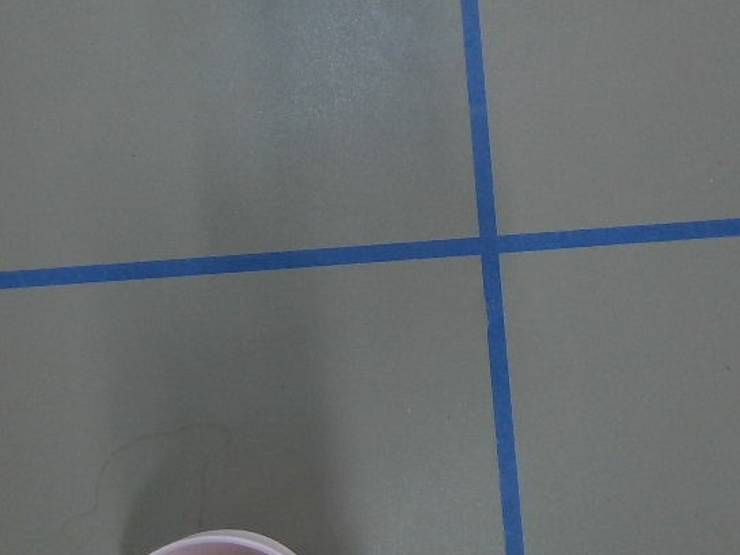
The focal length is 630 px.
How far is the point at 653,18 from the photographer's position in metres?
0.363

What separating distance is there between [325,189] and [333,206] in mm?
11

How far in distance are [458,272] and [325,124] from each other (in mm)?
114

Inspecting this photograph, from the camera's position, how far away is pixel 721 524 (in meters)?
0.348

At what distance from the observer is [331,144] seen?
359 millimetres

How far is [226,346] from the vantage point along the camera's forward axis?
1.157 ft

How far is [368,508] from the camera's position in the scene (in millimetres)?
348

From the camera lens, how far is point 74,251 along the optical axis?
355mm

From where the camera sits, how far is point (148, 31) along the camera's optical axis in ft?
1.189

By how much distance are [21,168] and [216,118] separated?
4.65 inches

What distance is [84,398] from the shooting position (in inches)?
13.81

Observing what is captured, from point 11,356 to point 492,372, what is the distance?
27.3cm

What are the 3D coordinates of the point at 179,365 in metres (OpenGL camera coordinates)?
(-0.108, -0.050, -0.352)

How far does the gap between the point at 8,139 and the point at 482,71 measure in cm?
27.9

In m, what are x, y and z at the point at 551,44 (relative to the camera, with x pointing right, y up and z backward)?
(0.104, 0.134, -0.362)

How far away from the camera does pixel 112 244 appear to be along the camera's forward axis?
0.356 m

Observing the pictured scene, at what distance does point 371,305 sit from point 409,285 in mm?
24

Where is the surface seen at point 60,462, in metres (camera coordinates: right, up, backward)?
(-0.175, -0.104, -0.349)
